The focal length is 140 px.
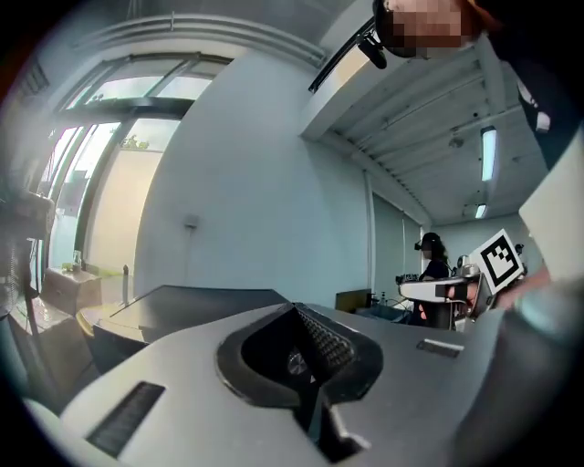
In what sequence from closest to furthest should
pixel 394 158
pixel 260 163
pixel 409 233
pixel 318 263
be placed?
1. pixel 260 163
2. pixel 318 263
3. pixel 394 158
4. pixel 409 233

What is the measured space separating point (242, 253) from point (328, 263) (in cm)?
82.5

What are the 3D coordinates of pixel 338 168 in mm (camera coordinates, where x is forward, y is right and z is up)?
(1592, 580, 852)

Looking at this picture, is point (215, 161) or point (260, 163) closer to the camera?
point (215, 161)

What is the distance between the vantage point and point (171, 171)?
2.520 feet

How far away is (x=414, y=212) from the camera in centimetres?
303.3

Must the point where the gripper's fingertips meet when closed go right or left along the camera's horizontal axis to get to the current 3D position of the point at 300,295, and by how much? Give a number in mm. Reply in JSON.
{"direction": "right", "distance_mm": 65}

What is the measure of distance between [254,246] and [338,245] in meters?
0.896

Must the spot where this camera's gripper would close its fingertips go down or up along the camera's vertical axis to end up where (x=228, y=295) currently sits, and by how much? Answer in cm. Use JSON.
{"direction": "down", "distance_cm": 26.9}

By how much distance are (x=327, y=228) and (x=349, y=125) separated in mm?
1379

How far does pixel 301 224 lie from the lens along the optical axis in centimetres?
123.6

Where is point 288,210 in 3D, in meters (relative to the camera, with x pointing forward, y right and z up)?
(1.191, -0.031, 0.220)

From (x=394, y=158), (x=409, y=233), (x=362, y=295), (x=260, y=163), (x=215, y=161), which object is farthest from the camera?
(x=409, y=233)

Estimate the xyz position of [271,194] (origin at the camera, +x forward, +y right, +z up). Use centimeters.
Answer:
(113.2, -17.8, 34.5)

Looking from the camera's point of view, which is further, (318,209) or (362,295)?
(362,295)

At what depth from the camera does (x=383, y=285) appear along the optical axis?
2.077 m

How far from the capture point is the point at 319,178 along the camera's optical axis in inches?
55.71

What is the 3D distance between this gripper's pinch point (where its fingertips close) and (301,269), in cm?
111.0

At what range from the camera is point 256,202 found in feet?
3.497

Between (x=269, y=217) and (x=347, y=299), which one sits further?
(x=347, y=299)

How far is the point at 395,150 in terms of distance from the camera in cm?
156.8

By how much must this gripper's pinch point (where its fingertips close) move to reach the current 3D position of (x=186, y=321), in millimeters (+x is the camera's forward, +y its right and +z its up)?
(206, -331, -212)

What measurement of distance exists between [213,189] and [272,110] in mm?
1179

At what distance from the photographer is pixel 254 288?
97.6 cm

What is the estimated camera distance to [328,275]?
1325 mm

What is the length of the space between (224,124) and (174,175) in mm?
661

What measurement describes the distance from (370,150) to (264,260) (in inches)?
84.91
